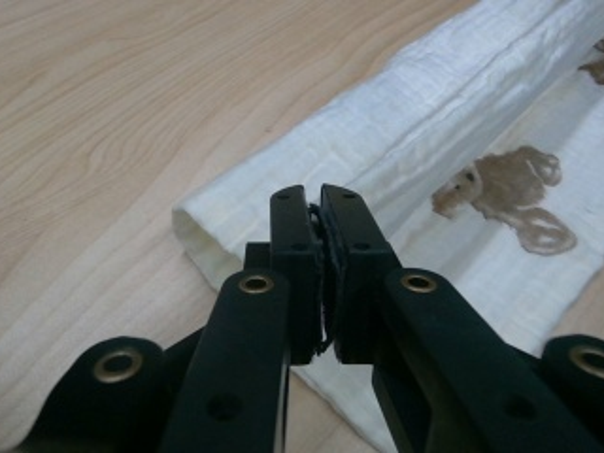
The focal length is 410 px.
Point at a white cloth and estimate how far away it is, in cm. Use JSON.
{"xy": [459, 100], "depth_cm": 18.2}
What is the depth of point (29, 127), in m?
0.217
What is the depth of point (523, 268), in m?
0.188
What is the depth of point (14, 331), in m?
0.165
